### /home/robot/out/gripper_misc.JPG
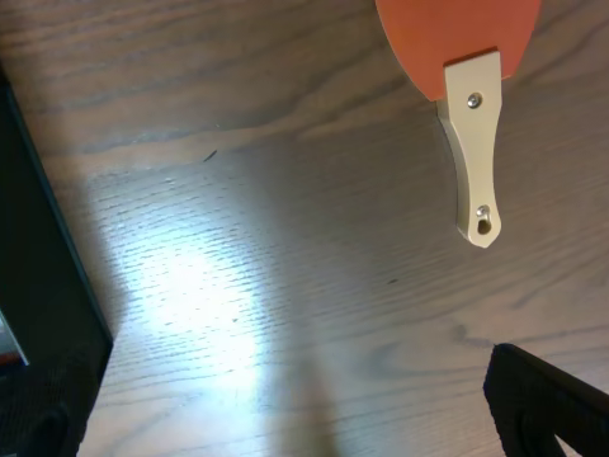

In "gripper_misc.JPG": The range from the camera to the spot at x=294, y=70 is 23.7 cm.
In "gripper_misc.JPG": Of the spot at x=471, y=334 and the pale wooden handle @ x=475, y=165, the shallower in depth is the pale wooden handle @ x=475, y=165.
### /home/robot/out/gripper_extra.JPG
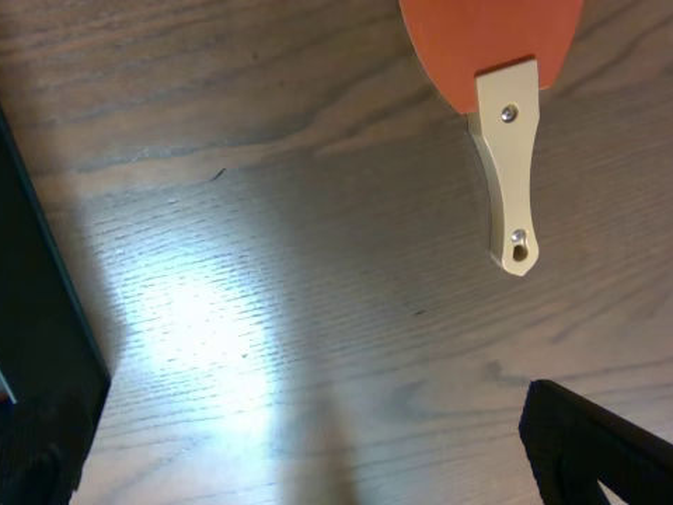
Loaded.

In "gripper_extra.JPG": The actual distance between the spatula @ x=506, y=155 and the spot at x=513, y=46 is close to 5.6 cm.
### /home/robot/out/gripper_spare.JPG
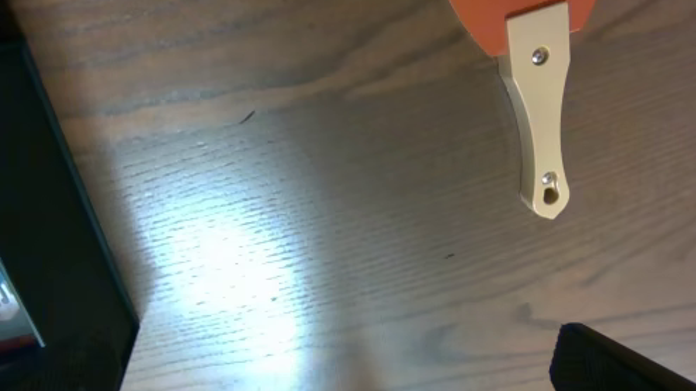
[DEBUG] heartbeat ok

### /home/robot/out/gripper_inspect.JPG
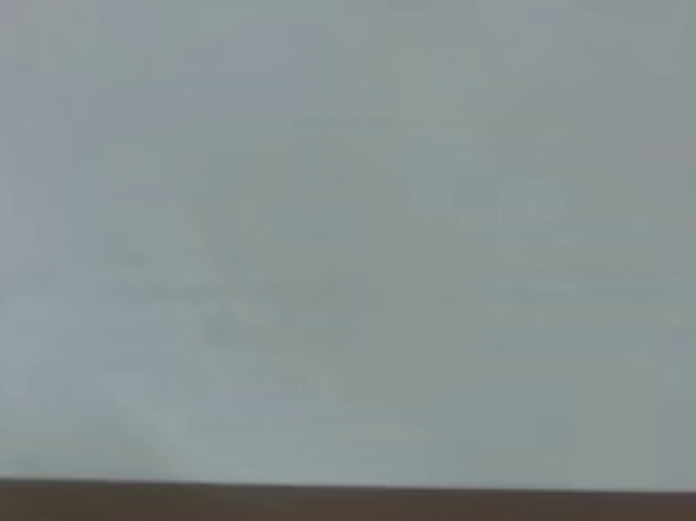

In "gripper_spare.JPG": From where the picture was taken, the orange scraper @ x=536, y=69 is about 24.9 cm away.
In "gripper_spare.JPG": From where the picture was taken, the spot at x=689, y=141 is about 30.9 cm away.
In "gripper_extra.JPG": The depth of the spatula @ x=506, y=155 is 26.1 cm.
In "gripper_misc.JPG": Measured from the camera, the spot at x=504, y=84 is 26.4 cm away.
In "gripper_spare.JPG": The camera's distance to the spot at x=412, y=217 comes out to 29.4 cm.
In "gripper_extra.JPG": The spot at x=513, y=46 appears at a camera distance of 23.8 cm.
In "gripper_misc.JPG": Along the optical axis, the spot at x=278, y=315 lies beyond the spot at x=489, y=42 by 7.1 cm.
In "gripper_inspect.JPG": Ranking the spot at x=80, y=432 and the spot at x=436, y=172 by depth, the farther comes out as the spot at x=80, y=432.
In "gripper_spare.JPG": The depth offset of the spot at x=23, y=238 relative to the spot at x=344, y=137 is -7.2 cm.
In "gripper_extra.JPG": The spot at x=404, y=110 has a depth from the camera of 25.5 cm.
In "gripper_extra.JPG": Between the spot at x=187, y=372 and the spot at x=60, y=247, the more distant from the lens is the spot at x=187, y=372.
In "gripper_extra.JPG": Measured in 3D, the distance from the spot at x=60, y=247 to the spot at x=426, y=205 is 21.5 cm.
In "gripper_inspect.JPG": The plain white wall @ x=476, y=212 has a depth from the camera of 59.5 cm.
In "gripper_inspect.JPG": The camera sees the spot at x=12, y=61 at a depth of 64.0 cm.
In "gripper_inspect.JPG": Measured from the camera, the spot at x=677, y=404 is 59.4 cm away.
